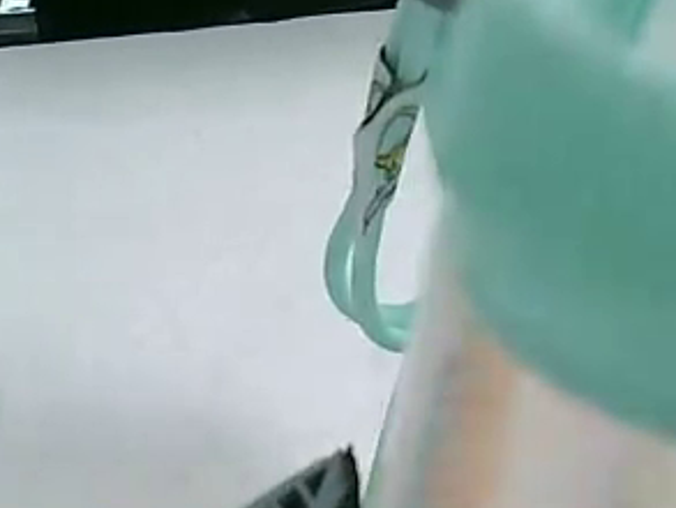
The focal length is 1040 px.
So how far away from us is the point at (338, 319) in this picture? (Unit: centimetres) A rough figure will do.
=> 33 centimetres.
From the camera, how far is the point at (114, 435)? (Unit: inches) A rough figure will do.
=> 12 inches.
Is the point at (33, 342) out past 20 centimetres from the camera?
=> Yep.
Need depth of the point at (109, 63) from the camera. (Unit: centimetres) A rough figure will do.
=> 44 centimetres.
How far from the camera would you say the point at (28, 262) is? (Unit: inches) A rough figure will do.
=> 14 inches.
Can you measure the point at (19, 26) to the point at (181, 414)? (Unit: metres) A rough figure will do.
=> 0.46 metres.
